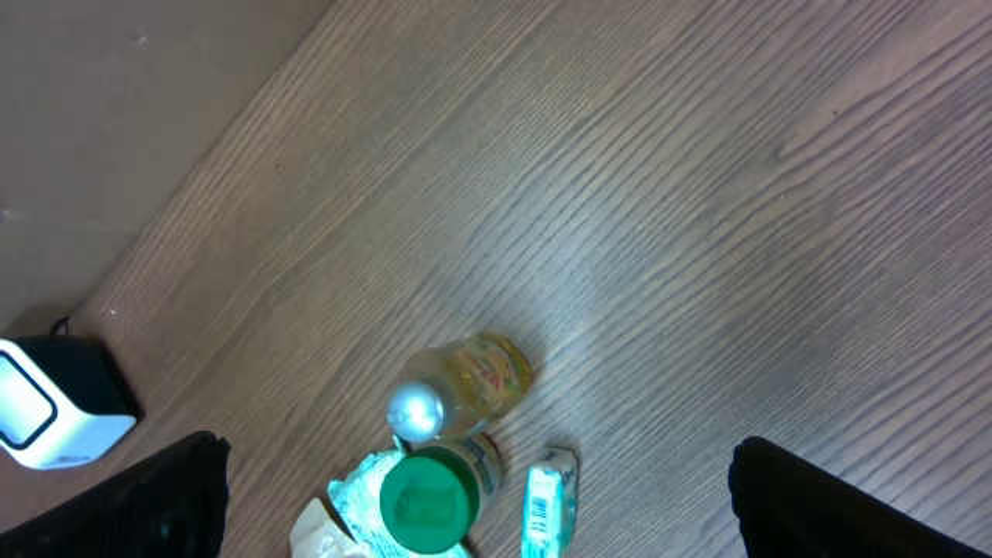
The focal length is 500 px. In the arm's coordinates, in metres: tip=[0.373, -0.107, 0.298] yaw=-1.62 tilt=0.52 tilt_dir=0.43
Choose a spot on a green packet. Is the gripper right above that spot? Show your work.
Green packet: pixel (552, 475)
Going straight down, the gripper lands at: (594, 334)
Offset right in the picture ~ -0.024 m
Offset up in the picture ~ -0.092 m
Picture right, in the arm's axes = (cos(yaw), sin(yaw)) = (cos(-1.62), sin(-1.62)) = (-0.049, -0.999)
Picture up, in the arm's axes = (-sin(yaw), cos(yaw)) = (0.999, -0.049)
Move = offset right * picture right + offset up * picture up = -0.024 * (-0.049, -0.999) + (-0.092) * (0.999, -0.049) = (-0.091, 0.028) m
Goal = tip + move = (0.373, -0.107) + (-0.091, 0.028) = (0.282, -0.079) m
Length of the move = sqrt((-0.091)**2 + 0.028**2) = 0.095 m
Lined up (within 0.02 m)? 0.095 >= 0.02, so no
